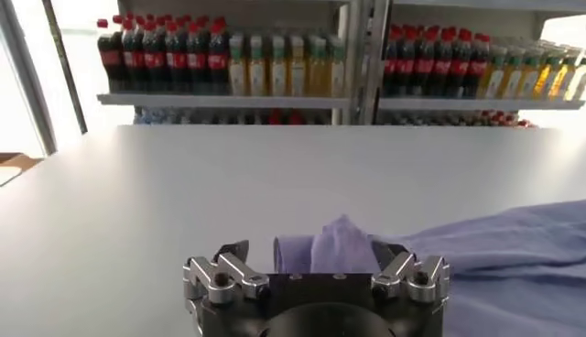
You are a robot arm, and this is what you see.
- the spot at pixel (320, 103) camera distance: 44 in
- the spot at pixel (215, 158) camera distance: 19 in
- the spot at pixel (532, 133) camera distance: 26 in
